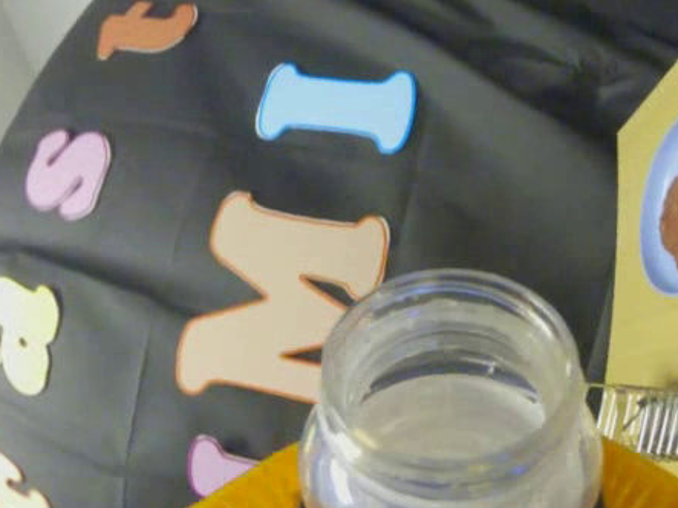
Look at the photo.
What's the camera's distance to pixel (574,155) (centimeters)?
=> 74.2
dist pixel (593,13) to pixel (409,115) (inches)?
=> 20.3
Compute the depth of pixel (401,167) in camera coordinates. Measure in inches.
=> 32.6
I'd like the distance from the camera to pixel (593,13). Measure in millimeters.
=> 863
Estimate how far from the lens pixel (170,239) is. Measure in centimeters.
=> 87.5
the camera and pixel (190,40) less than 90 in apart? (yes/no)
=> Yes.
